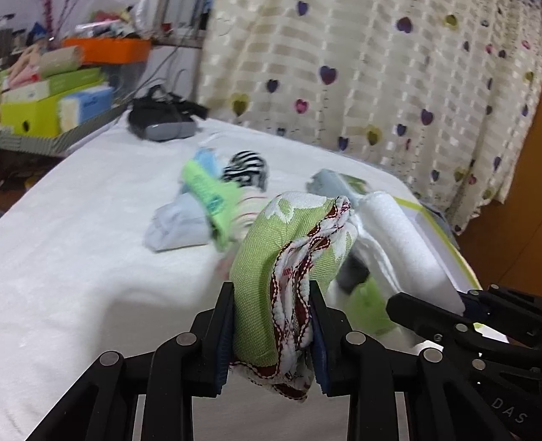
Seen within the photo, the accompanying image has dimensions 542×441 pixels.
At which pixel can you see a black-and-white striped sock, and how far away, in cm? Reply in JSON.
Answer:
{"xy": [247, 166], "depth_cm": 34.4}

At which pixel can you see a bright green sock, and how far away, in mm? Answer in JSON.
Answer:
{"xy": [209, 193], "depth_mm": 260}

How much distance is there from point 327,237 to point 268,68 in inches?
27.87

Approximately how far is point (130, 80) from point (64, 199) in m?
0.64

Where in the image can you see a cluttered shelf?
(49,104)

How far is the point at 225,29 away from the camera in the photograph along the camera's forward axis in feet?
1.79

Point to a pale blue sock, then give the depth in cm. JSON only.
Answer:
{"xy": [178, 227], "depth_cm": 24.0}

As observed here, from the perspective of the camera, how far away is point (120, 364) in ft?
0.20

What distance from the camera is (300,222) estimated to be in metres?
0.14

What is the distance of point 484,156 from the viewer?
796mm

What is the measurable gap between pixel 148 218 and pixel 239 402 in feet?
0.74

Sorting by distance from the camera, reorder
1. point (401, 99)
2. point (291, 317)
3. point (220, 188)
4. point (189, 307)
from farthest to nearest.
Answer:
point (401, 99), point (220, 188), point (189, 307), point (291, 317)

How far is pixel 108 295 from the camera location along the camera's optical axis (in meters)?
0.19

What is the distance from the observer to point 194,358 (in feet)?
0.23

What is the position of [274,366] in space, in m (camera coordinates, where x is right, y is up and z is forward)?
(0.002, -0.058, 0.092)

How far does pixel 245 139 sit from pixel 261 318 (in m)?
0.53

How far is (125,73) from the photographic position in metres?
0.64

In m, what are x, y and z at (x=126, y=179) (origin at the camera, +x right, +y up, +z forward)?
(-0.213, 0.060, 0.337)

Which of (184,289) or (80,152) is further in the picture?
(80,152)

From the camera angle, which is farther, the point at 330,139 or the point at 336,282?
the point at 330,139

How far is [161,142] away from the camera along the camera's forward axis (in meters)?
0.46
